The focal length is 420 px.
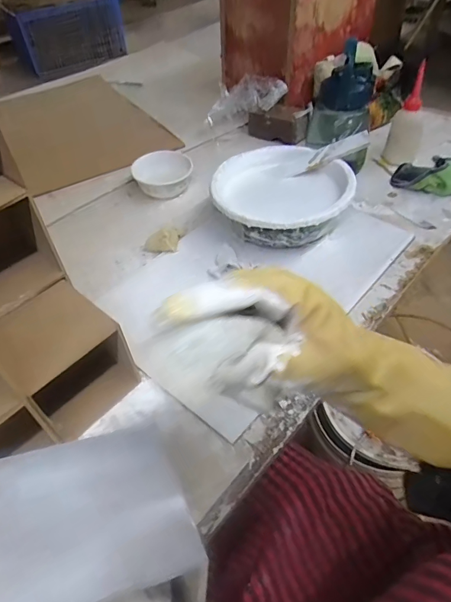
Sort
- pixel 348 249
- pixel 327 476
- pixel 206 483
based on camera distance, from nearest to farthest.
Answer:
pixel 206 483, pixel 327 476, pixel 348 249

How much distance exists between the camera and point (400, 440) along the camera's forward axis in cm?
30.7

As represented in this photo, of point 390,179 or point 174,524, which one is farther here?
point 390,179

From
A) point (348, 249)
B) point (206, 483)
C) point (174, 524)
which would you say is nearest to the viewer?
point (174, 524)

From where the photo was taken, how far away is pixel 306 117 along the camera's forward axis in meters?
0.907

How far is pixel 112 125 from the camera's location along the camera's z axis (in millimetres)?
1004

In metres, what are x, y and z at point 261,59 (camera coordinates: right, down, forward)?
(0.084, -0.553, 0.962)

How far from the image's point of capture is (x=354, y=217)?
2.320ft

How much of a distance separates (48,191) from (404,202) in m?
0.674

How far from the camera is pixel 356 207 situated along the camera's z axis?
74.2 cm

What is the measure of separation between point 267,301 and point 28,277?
348 mm

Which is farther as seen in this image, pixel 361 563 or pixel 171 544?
pixel 361 563

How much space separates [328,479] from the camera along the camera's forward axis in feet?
1.683

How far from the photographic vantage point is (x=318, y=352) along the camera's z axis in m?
0.273

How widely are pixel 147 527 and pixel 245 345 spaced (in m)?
0.116

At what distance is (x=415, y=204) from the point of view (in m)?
0.737

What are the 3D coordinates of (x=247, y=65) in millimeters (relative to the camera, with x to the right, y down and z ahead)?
(52, -564, 1004)

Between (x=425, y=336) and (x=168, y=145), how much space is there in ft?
3.018

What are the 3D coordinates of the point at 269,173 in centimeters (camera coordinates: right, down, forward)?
(7.3, -21.3, 70.4)

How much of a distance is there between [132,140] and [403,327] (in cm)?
91.9

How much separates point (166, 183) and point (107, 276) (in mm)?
222

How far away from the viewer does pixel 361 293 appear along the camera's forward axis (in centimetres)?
58.6

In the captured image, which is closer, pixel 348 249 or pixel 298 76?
pixel 348 249
